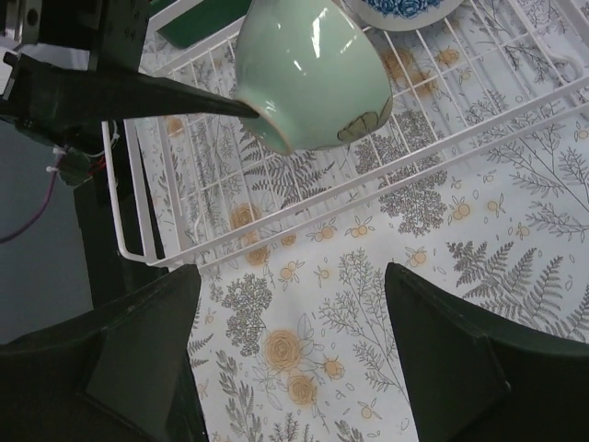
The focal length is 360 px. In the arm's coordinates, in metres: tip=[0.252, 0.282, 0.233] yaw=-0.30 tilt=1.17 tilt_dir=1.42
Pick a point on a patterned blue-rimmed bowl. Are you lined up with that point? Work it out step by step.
Patterned blue-rimmed bowl: at (383, 14)
Spot straight below the gripper: (369, 302)
Gap right in the image ≈ 0.038 m
Gap up in the image ≈ 0.260 m
Image right, in the arm's axes = (cos(yaw), sin(yaw)) = (cos(-0.30), sin(-0.30)) = (0.955, -0.296)
Image up, in the arm's axes = (-sin(yaw), cos(yaw)) = (0.296, 0.955)
Move = gap right × image right + gap up × image up = 0.038 × (0.955, -0.296) + 0.260 × (0.296, 0.955) = (0.113, 0.237) m
New position = tip + move = (0.252, 0.282) + (0.113, 0.237) = (0.365, 0.519) m
Length of the move = √(0.113² + 0.237²) = 0.263 m
Lined up (within 0.02 m)? 0.263 ≥ 0.02, so no
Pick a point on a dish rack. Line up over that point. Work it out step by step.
Dish rack: at (471, 97)
Spot straight below the gripper: (369, 302)
Gap right in the image ≈ 0.112 m
Gap up in the image ≈ 0.196 m
Image right, in the arm's axes = (cos(yaw), sin(yaw)) = (cos(-0.30), sin(-0.30)) = (0.955, -0.296)
Image up, in the arm's axes = (-sin(yaw), cos(yaw)) = (0.296, 0.955)
Move = gap right × image right + gap up × image up = 0.112 × (0.955, -0.296) + 0.196 × (0.296, 0.955) = (0.165, 0.154) m
New position = tip + move = (0.252, 0.282) + (0.165, 0.154) = (0.417, 0.436) m
Length of the move = √(0.165² + 0.154²) = 0.226 m
Already lined up (within 0.02 m)? 0.226 ≥ 0.02, so no
